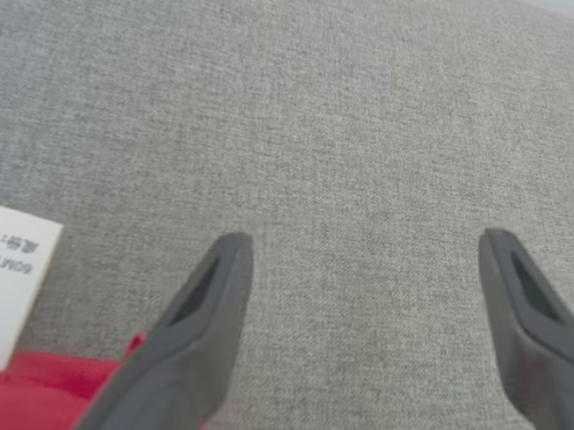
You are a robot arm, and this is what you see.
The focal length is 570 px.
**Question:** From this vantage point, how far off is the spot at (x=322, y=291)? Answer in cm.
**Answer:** 16.0 cm

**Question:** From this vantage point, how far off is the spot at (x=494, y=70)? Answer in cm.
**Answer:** 22.8 cm

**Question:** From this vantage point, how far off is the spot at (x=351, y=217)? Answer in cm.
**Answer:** 17.4 cm

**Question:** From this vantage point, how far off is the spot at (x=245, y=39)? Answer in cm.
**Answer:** 19.8 cm

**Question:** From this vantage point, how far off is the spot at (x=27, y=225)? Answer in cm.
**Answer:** 14.8 cm

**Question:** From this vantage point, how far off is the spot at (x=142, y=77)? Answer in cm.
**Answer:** 17.9 cm

